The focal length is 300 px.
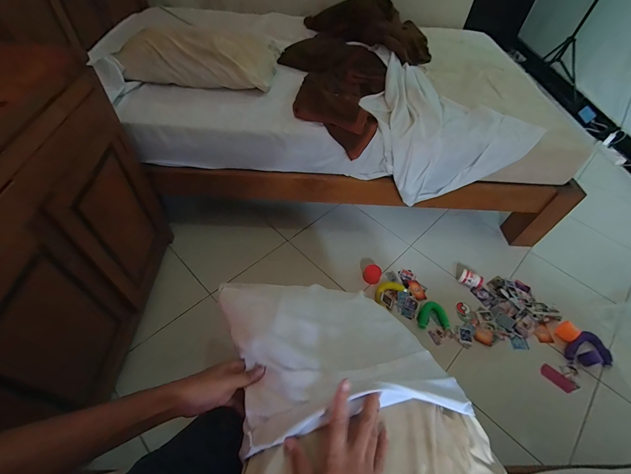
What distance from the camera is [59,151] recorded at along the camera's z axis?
686 millimetres

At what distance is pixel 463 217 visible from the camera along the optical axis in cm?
156.0

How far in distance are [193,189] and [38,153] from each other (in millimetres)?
638

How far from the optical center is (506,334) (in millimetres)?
1194

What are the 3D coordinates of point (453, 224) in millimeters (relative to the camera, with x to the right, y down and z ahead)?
(697, -65, 1532)

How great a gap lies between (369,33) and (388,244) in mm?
907

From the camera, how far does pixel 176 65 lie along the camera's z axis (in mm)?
1149

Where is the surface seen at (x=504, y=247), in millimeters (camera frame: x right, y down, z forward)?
(921, 51, 1478)

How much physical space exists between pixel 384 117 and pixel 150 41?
0.90 m

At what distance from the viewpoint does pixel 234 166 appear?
1.19 metres

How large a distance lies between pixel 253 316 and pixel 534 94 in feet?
5.40

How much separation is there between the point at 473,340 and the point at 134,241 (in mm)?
1308

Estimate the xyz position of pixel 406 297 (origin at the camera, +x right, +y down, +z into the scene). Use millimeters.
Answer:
(372, 246, 1238)

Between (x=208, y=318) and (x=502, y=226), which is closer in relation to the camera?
(x=208, y=318)

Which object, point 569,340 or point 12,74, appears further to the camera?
point 569,340

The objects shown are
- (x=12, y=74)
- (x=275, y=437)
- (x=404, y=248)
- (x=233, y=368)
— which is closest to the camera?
(x=275, y=437)

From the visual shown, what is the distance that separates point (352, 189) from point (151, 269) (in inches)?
32.92

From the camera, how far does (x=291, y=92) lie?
116.9 cm

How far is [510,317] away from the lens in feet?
3.98

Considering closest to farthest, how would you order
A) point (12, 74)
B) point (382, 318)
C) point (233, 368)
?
point (233, 368) < point (382, 318) < point (12, 74)

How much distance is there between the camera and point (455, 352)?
1131 mm

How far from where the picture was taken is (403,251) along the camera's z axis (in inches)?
55.06

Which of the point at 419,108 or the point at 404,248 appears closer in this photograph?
the point at 419,108
